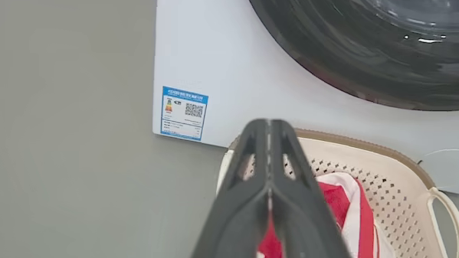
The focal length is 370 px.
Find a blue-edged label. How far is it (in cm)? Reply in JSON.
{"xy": [185, 104], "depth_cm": 57.9}
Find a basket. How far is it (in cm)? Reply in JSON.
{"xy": [399, 187], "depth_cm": 54.7}
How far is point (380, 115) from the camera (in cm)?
55.9
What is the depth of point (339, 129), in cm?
58.6
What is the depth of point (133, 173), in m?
0.582
